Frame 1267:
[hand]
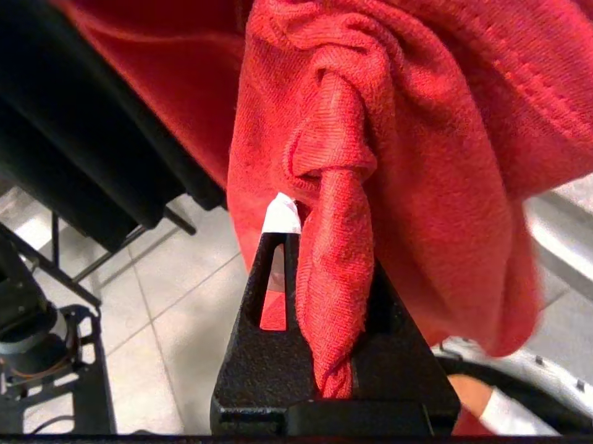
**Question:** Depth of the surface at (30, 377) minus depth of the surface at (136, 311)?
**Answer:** -66.1 cm.

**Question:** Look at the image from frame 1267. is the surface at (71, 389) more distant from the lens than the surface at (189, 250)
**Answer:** No.

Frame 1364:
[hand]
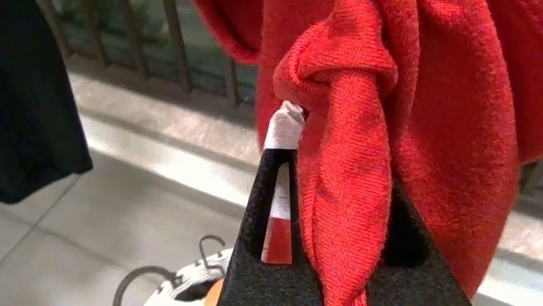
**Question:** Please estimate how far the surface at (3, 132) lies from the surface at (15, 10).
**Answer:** 16.2 cm.

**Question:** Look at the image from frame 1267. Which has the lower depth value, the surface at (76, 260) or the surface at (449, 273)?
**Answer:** The surface at (449, 273).

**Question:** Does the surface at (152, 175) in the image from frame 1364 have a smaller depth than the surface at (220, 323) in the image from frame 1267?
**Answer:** No.

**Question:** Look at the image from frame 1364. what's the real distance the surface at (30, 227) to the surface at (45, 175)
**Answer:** 64.1 cm.

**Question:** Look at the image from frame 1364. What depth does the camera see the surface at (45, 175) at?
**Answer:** 70.7 cm.

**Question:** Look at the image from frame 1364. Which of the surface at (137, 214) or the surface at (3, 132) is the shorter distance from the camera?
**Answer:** The surface at (3, 132).

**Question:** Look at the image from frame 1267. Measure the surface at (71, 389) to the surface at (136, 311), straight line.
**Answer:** 66.8 cm.

